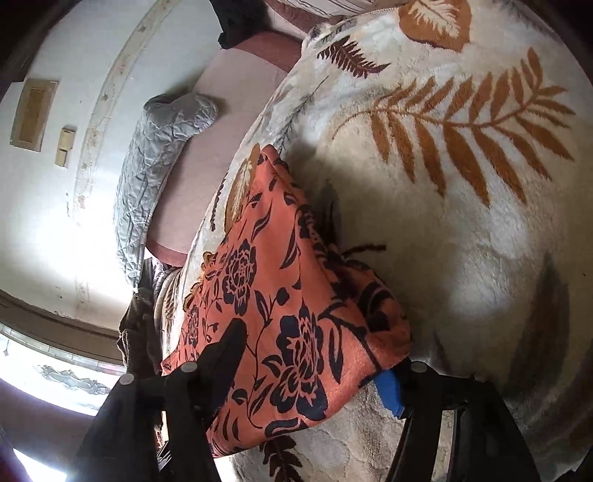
Of the spot at x=115, y=168 and the spot at x=233, y=304, which one is farther from the camera?

The spot at x=115, y=168.

What distance separates the spot at x=312, y=150 from the camera?

7.9 inches.

For this photo, is the spot at x=342, y=350 or the spot at x=234, y=157 closer to the camera?

The spot at x=342, y=350.

